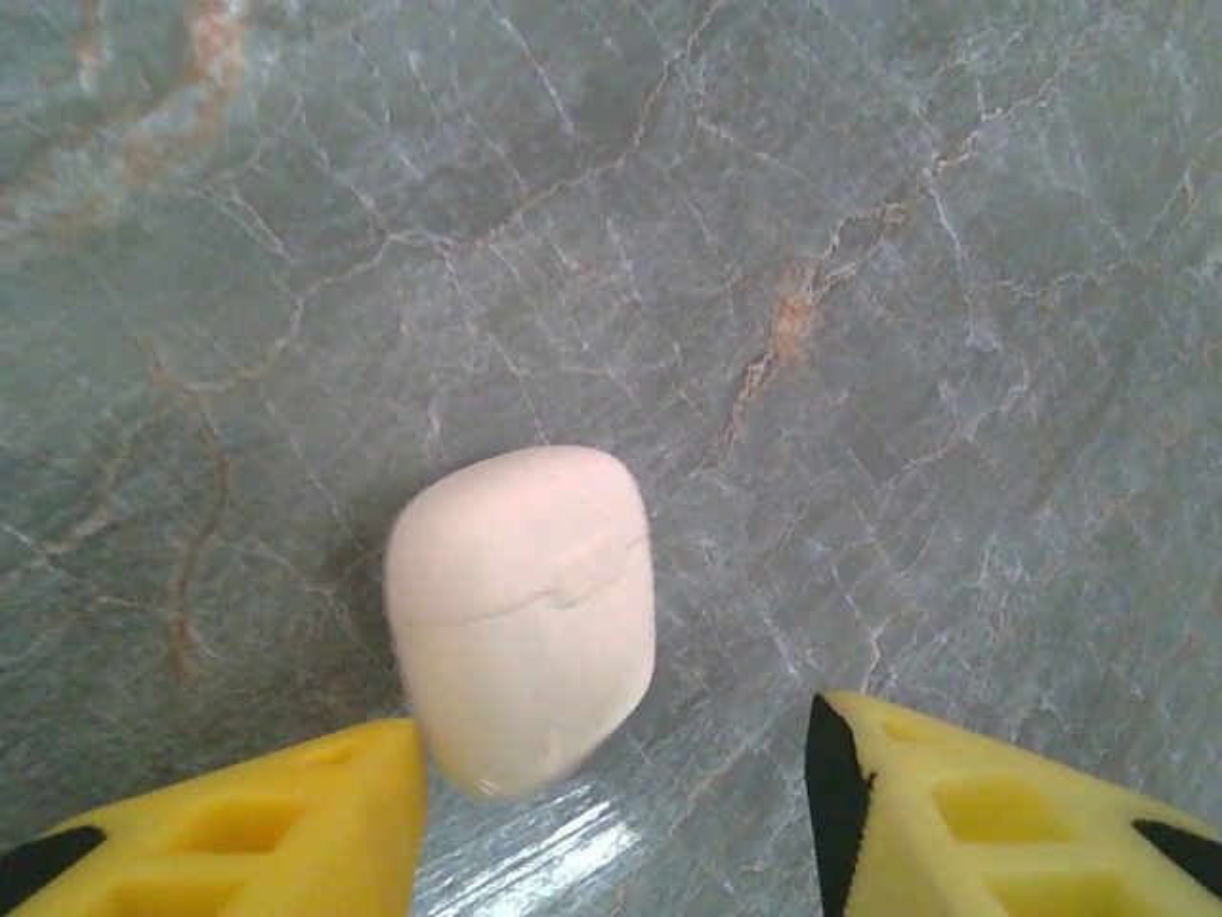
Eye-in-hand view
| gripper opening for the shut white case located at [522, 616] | 3.5 cm |
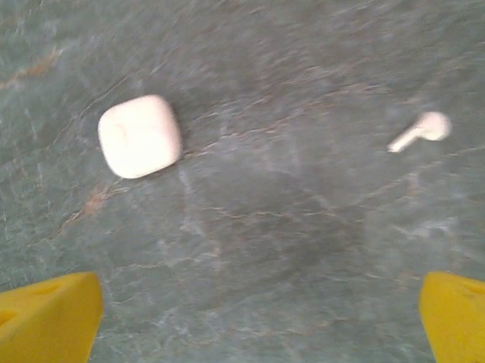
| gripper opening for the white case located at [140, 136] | 4.6 cm |
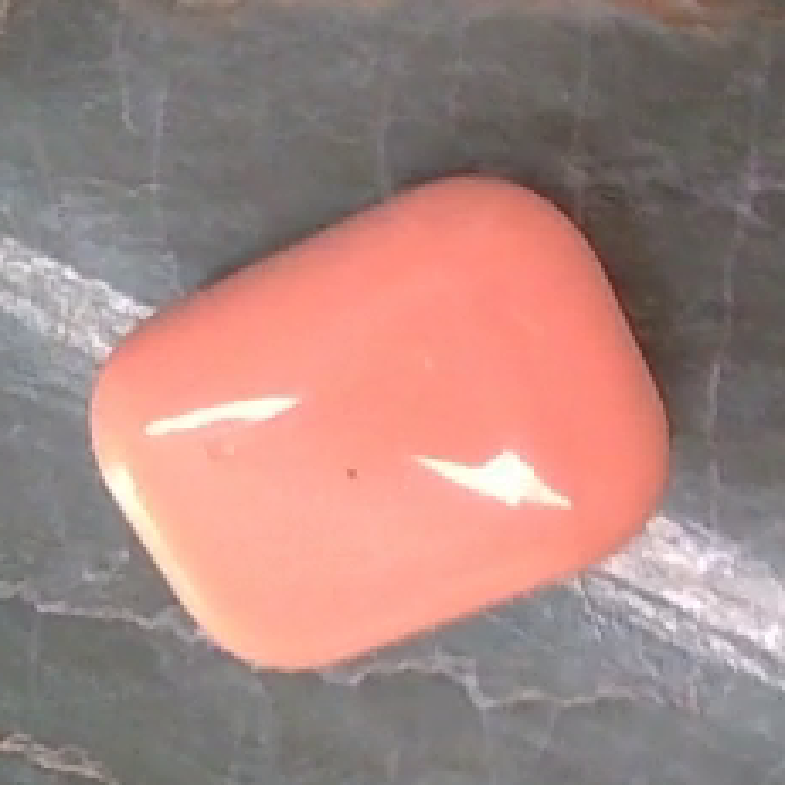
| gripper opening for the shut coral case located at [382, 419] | 5.8 cm |
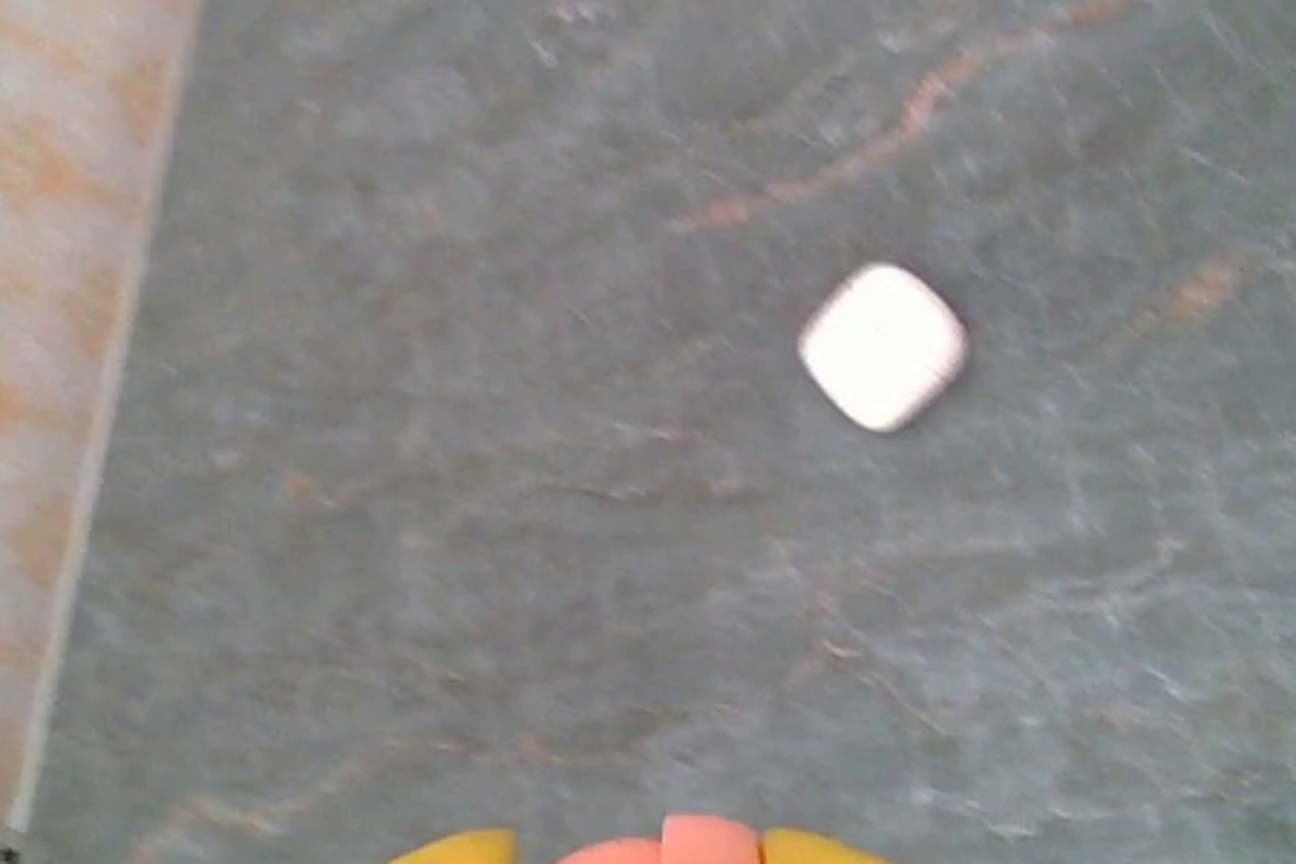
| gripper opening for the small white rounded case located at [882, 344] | 4.5 cm |
